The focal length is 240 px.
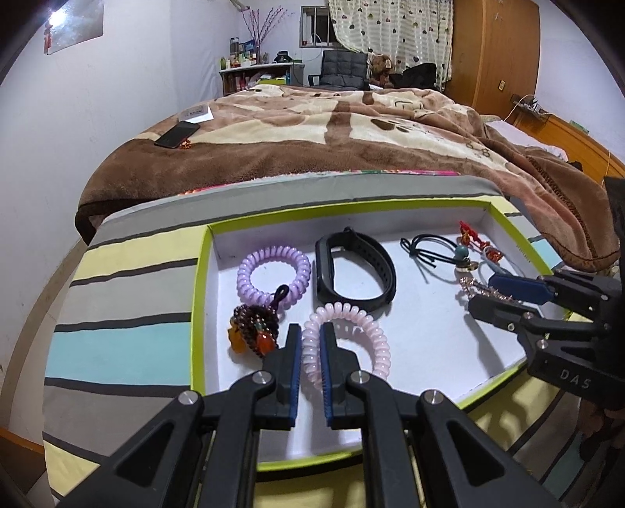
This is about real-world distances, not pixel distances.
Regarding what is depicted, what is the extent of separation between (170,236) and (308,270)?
137mm

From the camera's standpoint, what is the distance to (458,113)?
0.832 metres

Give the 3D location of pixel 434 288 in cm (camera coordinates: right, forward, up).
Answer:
(9.3, 16.1, -1.5)

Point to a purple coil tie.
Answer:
(274, 273)

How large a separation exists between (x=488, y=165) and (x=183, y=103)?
78.76 inches

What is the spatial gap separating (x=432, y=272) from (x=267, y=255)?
0.419 feet

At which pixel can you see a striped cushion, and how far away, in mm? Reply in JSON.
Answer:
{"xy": [129, 297], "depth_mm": 150}

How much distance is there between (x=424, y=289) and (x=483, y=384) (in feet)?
0.268

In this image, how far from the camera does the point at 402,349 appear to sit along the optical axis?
0.131 m

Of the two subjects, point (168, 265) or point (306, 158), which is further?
point (306, 158)

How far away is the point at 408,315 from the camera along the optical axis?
14.7cm

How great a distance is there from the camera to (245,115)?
676mm

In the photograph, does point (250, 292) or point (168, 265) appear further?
point (168, 265)

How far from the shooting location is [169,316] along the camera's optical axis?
0.143 m

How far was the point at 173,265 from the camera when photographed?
0.174 metres

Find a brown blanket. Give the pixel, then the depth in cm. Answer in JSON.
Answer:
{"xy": [313, 133], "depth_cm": 56.5}

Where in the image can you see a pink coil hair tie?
[371, 332]

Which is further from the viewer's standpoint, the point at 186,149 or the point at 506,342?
the point at 186,149

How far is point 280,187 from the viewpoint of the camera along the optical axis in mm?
246

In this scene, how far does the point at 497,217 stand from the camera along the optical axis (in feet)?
0.632

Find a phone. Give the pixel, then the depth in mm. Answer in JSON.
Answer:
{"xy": [177, 135], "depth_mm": 542}

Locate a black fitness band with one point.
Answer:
(356, 269)

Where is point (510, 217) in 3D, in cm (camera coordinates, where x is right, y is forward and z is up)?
(27.5, 23.8, 7.0)
